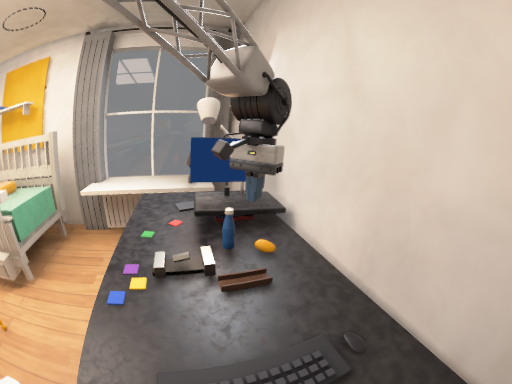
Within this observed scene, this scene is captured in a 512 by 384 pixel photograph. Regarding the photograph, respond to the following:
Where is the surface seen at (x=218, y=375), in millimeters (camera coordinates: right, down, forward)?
(-81, 395, 292)

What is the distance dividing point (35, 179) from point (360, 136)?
3.10 metres

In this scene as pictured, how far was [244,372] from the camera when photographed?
1.007 feet

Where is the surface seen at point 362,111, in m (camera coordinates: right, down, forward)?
(0.402, -0.304, 0.634)

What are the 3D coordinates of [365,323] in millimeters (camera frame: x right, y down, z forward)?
(333, 400, 447)

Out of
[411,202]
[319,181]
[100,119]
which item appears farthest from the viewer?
[100,119]

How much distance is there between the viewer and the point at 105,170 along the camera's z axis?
6.772ft

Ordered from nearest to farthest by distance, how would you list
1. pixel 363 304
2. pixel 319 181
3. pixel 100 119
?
pixel 363 304, pixel 319 181, pixel 100 119

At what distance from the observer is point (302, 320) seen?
483 millimetres

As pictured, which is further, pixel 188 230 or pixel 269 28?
pixel 269 28

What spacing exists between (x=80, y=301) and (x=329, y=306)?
1775 millimetres

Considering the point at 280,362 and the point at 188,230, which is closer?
the point at 280,362

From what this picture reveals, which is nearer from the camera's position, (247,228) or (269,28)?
(247,228)

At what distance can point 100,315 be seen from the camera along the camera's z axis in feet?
1.22

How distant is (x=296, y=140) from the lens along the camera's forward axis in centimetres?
108.6

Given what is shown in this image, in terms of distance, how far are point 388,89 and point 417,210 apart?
1.338 feet

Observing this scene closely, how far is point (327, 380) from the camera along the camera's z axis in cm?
27.8

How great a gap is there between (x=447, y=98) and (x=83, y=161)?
2.98m

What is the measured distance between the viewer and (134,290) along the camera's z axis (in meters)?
0.51

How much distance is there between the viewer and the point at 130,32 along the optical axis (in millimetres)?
1574

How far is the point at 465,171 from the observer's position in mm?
303

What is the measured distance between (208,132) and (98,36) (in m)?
2.00

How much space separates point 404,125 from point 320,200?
527 mm
